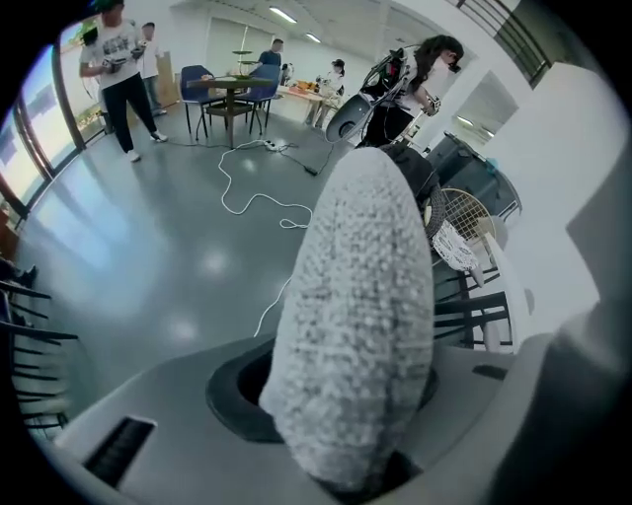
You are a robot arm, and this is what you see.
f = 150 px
the spot at (291, 176) camera depth	123.9 cm.
the spot at (245, 257) camera distance	79.7 cm.
more remote of the spot at (443, 213) and the spot at (261, 190)	The spot at (261, 190).
the spot at (238, 233) distance to camera	84.6 cm.
